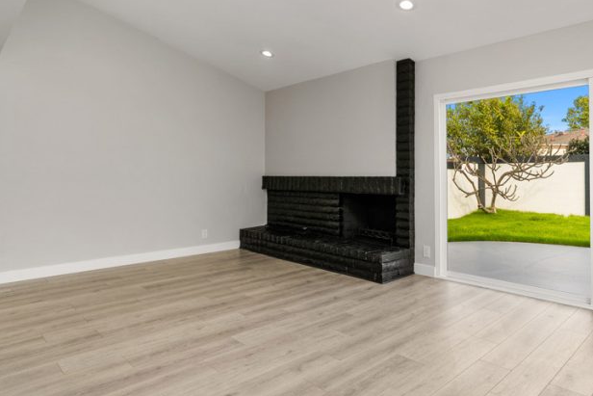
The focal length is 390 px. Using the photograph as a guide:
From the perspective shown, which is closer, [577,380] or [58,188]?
[577,380]

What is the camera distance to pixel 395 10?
341 centimetres

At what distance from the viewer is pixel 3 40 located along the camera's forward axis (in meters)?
3.72

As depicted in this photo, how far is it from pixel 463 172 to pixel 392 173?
0.84m

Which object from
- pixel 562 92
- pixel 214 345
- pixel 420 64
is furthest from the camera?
pixel 420 64

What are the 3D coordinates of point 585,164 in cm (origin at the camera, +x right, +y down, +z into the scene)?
(261, -30, 320)

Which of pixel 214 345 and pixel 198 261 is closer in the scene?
pixel 214 345

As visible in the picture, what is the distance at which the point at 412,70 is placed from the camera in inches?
165

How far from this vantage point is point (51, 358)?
2627 mm

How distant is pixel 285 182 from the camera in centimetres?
590

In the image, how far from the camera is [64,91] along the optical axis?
4.62m

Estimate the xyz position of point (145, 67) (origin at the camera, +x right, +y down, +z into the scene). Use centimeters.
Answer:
(-191, -170, 514)

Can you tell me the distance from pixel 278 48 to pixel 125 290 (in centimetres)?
317

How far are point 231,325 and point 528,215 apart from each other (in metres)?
3.33

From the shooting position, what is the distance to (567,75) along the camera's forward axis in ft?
10.1

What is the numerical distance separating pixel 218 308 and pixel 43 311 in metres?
1.41

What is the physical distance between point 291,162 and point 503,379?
4.27 meters

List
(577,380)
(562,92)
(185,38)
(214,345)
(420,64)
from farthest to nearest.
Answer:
(185,38) > (420,64) > (562,92) > (214,345) > (577,380)

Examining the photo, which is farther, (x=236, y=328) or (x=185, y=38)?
(x=185, y=38)

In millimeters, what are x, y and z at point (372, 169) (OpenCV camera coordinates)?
(943, -362, 4624)

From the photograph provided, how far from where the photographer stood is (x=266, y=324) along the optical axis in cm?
302

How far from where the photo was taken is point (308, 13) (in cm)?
382

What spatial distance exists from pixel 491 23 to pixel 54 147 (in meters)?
4.75
